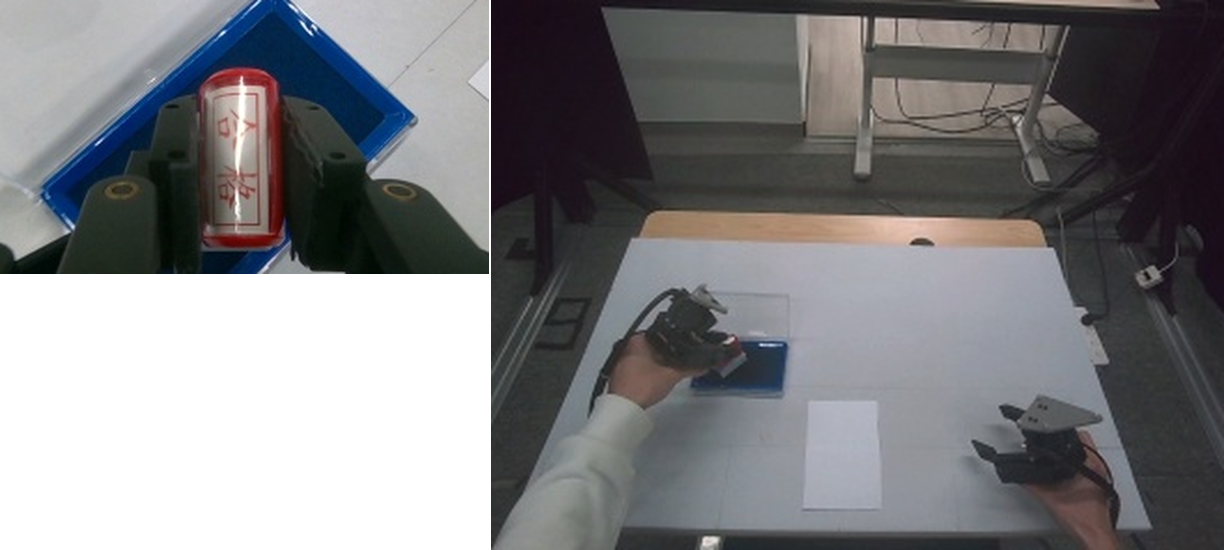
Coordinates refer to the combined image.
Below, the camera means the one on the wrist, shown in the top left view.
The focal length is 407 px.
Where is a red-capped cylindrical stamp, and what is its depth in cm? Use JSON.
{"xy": [241, 159], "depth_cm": 10.3}
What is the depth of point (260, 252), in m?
0.155
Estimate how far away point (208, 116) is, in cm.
10.7
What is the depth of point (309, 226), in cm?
8.8
